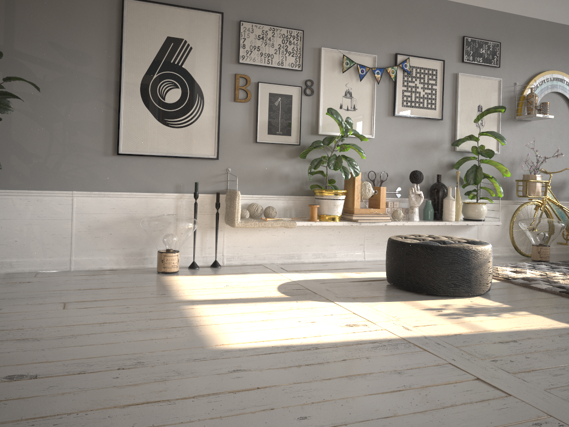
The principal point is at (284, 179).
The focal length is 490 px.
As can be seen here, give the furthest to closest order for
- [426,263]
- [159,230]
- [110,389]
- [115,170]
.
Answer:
1. [115,170]
2. [159,230]
3. [426,263]
4. [110,389]

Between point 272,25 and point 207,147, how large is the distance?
1234 mm

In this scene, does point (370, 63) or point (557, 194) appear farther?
point (557, 194)

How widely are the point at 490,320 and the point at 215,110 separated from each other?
2593 mm

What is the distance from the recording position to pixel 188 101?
13.2ft

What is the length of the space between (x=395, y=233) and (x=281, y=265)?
1.27m

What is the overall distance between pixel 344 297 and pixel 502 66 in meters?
3.54

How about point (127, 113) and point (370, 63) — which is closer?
point (127, 113)

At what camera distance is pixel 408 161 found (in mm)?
4854

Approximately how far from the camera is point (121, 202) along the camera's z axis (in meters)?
3.86

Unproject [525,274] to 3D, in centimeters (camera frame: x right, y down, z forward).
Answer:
(201, 79, 410)

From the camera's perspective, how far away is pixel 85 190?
12.4 ft

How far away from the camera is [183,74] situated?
13.2 feet

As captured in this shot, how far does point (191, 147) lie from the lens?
4.04m

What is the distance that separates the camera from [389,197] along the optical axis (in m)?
4.78

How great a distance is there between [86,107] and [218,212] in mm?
1328

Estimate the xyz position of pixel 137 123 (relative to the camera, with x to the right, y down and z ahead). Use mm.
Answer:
(-1161, -448, 3884)

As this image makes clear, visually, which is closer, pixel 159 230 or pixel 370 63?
pixel 159 230

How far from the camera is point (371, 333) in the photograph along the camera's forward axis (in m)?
2.38

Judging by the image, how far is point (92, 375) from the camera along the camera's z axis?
1.78 m

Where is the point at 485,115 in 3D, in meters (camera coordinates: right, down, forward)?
(2.12, -0.67, 5.18)

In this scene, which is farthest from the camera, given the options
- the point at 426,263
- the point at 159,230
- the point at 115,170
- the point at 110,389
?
the point at 115,170

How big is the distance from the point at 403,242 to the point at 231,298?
4.04ft
